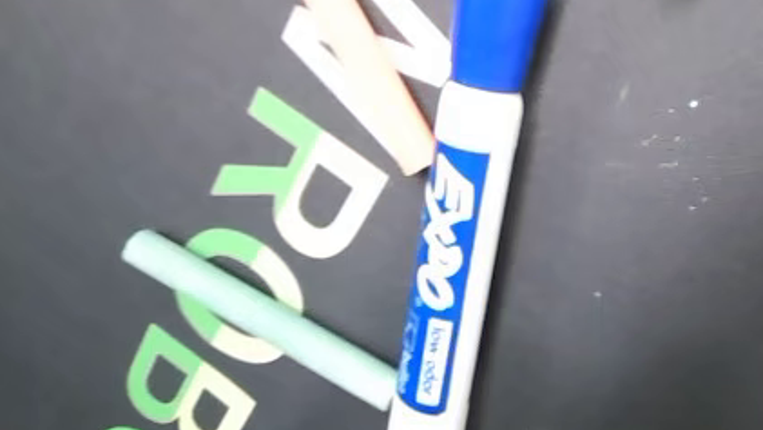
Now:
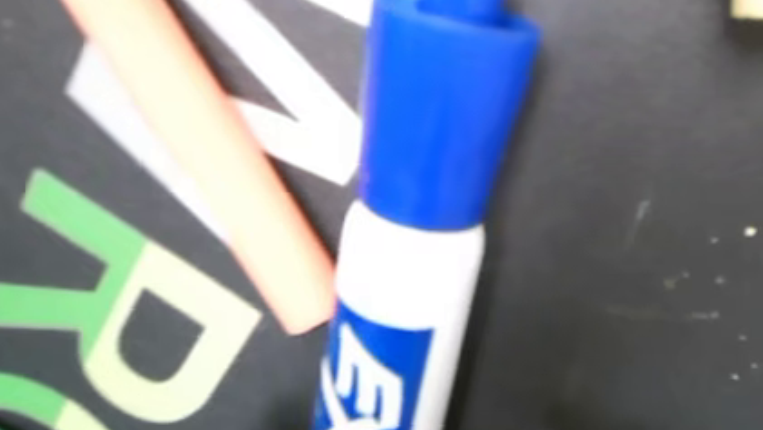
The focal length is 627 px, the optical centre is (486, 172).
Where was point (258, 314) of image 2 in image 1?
[386, 177]
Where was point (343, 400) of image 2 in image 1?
[438, 201]
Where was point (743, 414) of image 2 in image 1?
[701, 237]
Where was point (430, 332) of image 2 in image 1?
[489, 155]
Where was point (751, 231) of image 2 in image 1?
[694, 103]
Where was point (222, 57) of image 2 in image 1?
[373, 11]
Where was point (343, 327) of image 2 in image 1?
[438, 156]
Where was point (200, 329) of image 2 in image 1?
[349, 189]
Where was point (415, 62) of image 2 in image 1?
out of view
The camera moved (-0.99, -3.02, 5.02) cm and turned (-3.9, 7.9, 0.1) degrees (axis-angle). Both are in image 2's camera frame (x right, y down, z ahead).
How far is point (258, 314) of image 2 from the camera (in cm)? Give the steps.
In image 1: (386, 177)
Lens distortion: small
With the camera's turn undone = (386, 177) rotated by (3.9, -7.9, -0.1) degrees = (294, 134)
Shift in y = 134 - 314 = -180 px
Pixels from centre = 134 - 172 = -38 px
Depth = (focal length * move down - pixels from centre * move ahead) / shift = (627 * (-3.02) - (-38) * 5.02) / (-180) = (-1893.54 - (-190.76)) / (-180) = -1702.78 / (-180) = 9.5 cm
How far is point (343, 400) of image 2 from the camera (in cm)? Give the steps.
In image 1: (438, 201)
Lens distortion: small
With the camera's turn undone = (438, 201) rotated by (3.9, -7.9, -0.1) degrees = (350, 159)
Shift in y = 159 - 400 = -241 px
Pixels from centre = 159 - 172 = -13 px
Depth = (focal length * move down - pixels from centre * move ahead) / shift = (627 * (-3.02) - (-13) * 5.02) / (-241) = (-1893.54 - (-65.26)) / (-241) = -1828.28 / (-241) = 7.6 cm
